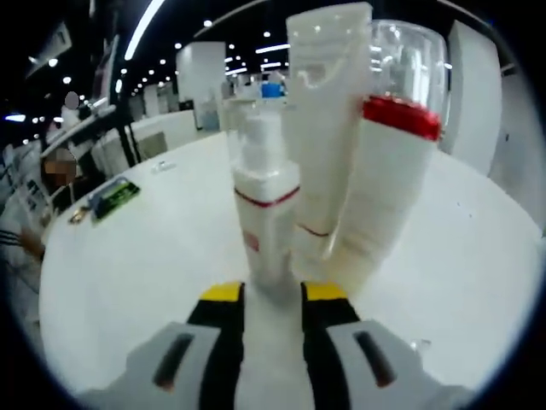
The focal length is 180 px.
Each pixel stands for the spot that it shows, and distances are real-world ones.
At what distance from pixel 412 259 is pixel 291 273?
0.125 m

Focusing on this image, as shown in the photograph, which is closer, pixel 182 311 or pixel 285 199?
pixel 285 199

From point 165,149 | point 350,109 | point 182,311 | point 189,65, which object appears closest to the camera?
point 350,109

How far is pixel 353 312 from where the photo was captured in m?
0.067

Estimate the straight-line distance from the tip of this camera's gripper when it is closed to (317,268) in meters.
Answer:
0.028

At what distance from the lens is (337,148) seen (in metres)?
0.089

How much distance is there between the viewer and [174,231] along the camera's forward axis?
17.9 centimetres

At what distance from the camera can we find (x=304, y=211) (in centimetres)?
12.6

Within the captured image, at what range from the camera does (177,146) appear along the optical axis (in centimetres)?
165.2

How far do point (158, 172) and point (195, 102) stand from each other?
13.742 feet

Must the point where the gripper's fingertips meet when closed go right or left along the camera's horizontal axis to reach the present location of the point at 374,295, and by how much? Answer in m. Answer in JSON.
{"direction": "right", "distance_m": 0.069}

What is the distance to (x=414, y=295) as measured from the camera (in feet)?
0.335

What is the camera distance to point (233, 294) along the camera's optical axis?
3.36 inches

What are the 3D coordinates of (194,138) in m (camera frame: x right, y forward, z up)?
(-0.885, 1.786, 0.730)

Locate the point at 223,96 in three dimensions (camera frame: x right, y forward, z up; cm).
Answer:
(-105.4, 315.9, 223.0)

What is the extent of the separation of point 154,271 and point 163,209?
0.104m

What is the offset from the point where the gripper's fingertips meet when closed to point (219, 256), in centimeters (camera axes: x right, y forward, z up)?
(-6.0, 2.4, 0.7)

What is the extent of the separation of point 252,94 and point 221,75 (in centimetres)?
177.8

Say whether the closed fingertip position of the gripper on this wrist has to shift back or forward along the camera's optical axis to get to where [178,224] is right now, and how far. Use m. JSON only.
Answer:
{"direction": "forward", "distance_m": 0.060}

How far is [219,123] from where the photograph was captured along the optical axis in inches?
133.67

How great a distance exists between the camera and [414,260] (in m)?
0.131

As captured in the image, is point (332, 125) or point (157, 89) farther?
point (157, 89)

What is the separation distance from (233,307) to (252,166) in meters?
0.066

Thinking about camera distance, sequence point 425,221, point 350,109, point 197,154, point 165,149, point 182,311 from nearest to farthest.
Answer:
point 350,109
point 182,311
point 425,221
point 197,154
point 165,149

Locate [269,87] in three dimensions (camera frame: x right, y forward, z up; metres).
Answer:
(-0.068, 2.400, 1.833)

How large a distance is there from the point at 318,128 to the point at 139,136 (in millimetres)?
1823

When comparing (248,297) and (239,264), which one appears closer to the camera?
(248,297)
